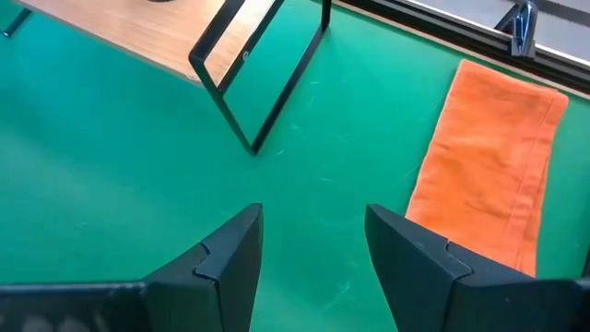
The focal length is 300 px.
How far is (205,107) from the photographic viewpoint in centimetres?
37.6

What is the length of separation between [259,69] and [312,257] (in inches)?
9.45

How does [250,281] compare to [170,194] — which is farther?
[170,194]

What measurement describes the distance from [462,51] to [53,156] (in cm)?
53.0

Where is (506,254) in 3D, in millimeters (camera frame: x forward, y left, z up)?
(299, -213, -88)

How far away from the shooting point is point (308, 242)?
32.2cm

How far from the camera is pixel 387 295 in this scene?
0.090 m

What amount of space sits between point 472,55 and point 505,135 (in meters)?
0.111

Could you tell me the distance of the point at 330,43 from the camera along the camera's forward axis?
1.279 ft

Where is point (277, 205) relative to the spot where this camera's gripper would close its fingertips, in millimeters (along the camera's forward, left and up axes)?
(226, 29, -24)

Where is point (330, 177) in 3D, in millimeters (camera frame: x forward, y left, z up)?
(340, -41, -12)

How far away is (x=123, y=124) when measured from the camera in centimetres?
37.8

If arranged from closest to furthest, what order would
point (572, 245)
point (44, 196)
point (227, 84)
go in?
point (227, 84)
point (572, 245)
point (44, 196)

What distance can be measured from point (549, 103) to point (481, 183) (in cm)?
12.3

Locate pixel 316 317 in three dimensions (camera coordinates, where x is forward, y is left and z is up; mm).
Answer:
(300, -22, -152)

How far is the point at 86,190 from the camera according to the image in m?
0.356

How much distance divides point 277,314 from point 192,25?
0.274m

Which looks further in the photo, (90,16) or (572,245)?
(572,245)

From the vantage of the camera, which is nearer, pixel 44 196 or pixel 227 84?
pixel 227 84

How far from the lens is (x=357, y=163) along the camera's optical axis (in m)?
0.343

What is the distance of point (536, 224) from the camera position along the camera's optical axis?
0.307m

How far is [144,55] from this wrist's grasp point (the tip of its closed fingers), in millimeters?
194

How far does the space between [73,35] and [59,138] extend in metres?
0.160

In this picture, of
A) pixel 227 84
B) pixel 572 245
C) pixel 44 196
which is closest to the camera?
pixel 227 84

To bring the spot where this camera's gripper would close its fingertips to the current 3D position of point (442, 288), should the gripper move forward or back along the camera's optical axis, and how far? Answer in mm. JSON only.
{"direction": "back", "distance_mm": 44}

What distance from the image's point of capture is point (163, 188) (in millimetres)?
349

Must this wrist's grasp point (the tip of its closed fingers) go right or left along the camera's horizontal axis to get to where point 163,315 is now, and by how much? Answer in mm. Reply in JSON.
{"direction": "left", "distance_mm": 26}
